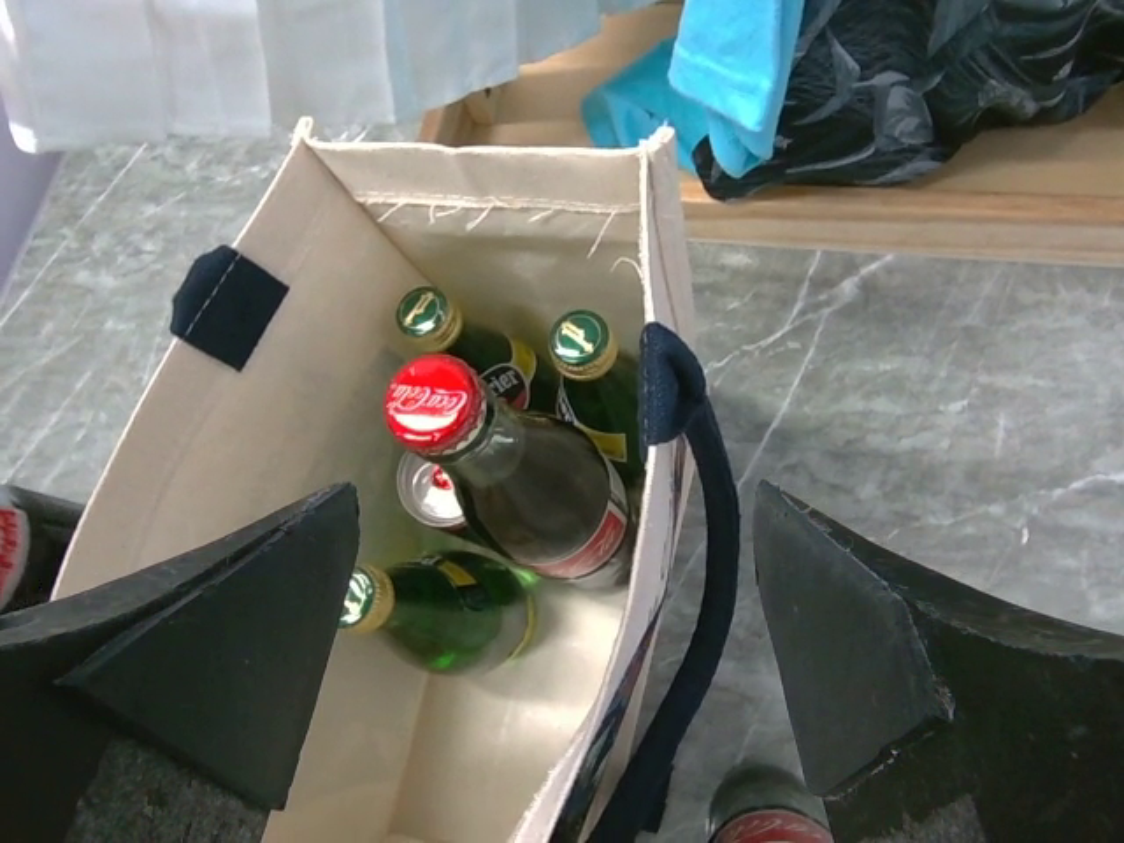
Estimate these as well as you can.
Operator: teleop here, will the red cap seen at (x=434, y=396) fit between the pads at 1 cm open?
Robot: No
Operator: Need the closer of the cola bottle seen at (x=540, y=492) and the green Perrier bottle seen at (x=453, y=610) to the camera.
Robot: The cola bottle
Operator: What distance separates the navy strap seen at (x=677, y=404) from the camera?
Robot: 19.9 cm
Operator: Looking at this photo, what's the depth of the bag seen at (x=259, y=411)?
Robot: 27.9 cm
